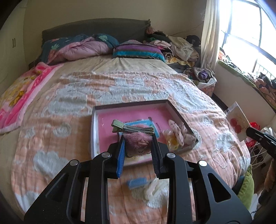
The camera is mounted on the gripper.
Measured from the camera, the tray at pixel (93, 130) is 0.307 m away.
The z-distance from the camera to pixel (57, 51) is 0.775 m.
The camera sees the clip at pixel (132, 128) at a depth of 0.123 m.
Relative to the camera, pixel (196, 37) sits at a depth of 1.499 m.
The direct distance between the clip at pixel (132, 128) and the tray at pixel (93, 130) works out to 0.230 m.
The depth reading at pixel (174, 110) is 0.400 m.
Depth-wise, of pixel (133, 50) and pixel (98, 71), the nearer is pixel (98, 71).
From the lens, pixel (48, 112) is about 0.345 m away.
